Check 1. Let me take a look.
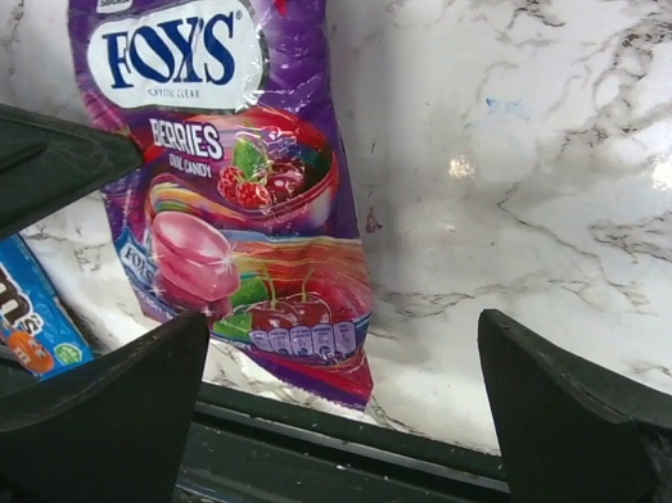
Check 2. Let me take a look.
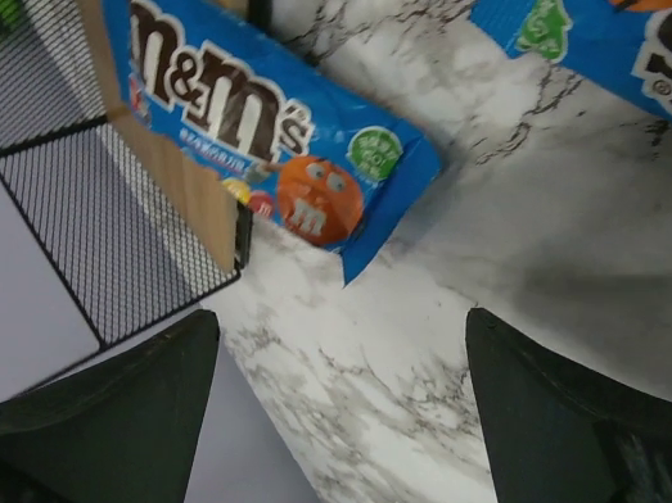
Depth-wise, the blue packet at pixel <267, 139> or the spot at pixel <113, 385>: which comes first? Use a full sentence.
The nearer to the camera, of the blue packet at pixel <267, 139> and the spot at pixel <113, 385>, is the spot at pixel <113, 385>.
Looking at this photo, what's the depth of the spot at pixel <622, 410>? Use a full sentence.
The spot at pixel <622, 410> lies at roughly 7.2 centimetres from the camera.
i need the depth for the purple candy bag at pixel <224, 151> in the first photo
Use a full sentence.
The camera is separated from the purple candy bag at pixel <224, 151> in the first photo by 17.6 centimetres.
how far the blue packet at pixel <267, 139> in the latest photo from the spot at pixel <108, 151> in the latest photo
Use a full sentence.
The real-world distance between the blue packet at pixel <267, 139> in the latest photo and the spot at pixel <108, 151> in the latest photo is approximately 41.2 centimetres.
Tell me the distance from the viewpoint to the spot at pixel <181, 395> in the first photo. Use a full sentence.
The camera sees the spot at pixel <181, 395> in the first photo at a depth of 13.0 centimetres.
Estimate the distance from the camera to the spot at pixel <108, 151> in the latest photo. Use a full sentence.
The picture puts the spot at pixel <108, 151> in the latest photo at a depth of 51.3 centimetres.
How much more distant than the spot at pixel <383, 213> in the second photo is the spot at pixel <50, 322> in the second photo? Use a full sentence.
Measured from the camera, the spot at pixel <50, 322> in the second photo sits behind the spot at pixel <383, 213> in the second photo by 33.6 centimetres.
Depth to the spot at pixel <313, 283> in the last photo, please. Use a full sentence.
The spot at pixel <313, 283> in the last photo appears at a camera distance of 26.3 centimetres.
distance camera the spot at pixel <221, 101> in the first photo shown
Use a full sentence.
The camera sees the spot at pixel <221, 101> in the first photo shown at a depth of 17.0 centimetres.
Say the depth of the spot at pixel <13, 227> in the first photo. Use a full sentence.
The spot at pixel <13, 227> in the first photo is at a depth of 20.2 centimetres.
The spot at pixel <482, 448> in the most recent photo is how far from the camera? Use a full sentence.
In camera coordinates, the spot at pixel <482, 448> in the most recent photo has a depth of 21.0 centimetres.
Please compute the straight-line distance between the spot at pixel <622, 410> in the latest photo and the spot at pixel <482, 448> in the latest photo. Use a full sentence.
The distance of the spot at pixel <622, 410> in the latest photo from the spot at pixel <482, 448> in the latest photo is about 15.2 centimetres.
